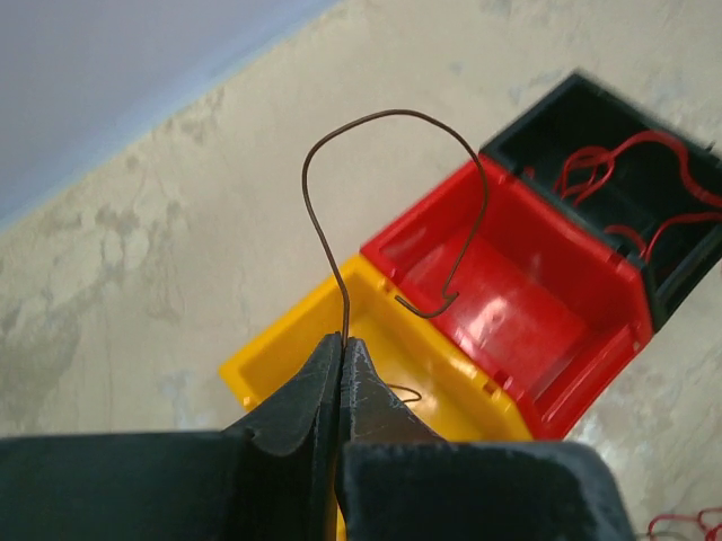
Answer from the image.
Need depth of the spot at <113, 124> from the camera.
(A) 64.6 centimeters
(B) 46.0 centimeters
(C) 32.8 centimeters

B

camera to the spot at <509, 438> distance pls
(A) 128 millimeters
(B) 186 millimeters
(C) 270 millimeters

C

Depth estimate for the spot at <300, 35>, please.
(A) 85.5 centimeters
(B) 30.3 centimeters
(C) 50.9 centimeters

C

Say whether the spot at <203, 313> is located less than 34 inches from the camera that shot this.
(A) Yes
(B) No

A

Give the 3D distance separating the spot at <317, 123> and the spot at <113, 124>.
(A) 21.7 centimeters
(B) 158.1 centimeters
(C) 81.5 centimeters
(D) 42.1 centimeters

A

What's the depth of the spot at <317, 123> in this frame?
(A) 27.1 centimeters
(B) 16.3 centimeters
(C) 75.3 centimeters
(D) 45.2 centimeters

D

